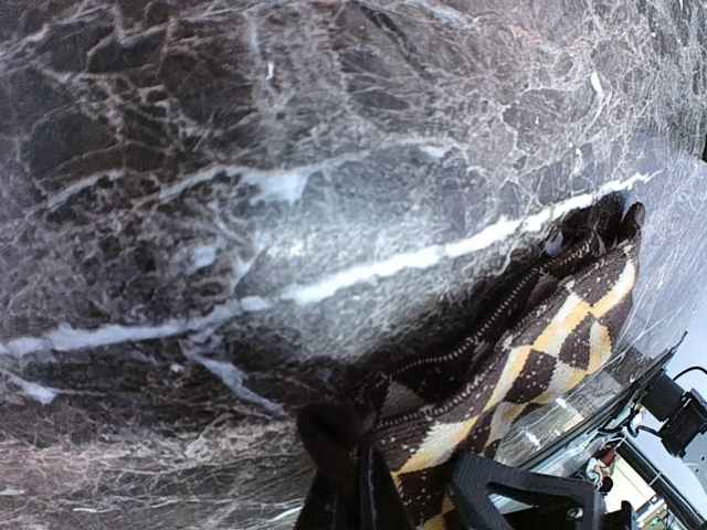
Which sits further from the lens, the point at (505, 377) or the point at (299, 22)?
the point at (505, 377)
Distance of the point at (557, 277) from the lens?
10.4 centimetres
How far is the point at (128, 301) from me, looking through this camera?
6.3 centimetres
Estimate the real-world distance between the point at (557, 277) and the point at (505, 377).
3.4 centimetres
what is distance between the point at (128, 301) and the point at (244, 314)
2.4 centimetres
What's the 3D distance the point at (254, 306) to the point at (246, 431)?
4.3 centimetres
